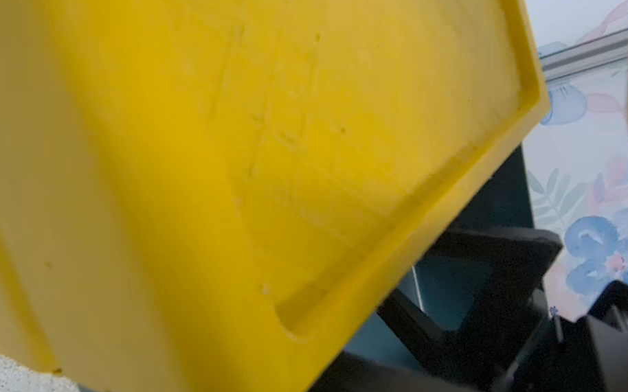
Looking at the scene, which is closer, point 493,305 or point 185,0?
point 185,0

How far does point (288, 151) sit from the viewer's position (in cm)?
7.5

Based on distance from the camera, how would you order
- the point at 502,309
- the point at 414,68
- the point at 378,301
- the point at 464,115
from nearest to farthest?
the point at 378,301, the point at 414,68, the point at 464,115, the point at 502,309

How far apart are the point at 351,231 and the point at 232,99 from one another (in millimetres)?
34

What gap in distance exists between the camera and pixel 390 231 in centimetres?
9.7

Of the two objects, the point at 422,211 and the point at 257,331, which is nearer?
the point at 257,331

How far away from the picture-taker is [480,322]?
17.6 cm

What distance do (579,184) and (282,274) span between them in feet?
2.57

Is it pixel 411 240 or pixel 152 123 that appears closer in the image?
pixel 152 123

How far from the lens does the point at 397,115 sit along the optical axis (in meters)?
0.10

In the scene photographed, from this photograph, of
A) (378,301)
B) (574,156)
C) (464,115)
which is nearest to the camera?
(378,301)

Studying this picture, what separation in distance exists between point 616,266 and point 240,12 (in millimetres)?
772

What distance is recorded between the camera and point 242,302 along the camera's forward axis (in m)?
0.06

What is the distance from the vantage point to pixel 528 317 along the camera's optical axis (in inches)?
6.74

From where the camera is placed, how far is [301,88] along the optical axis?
0.08 meters

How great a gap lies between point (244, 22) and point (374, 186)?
0.04 m

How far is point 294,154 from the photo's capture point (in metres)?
0.08

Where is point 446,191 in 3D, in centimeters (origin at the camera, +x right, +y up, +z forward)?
(2.9, 0.1, 11.3)

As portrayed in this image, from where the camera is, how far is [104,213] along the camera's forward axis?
5.7 cm

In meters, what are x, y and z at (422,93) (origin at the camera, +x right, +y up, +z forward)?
(0.025, 0.023, 0.116)

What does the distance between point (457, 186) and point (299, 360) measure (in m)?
0.07

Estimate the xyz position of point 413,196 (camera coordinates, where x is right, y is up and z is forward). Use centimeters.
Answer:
(2.1, 0.0, 10.7)
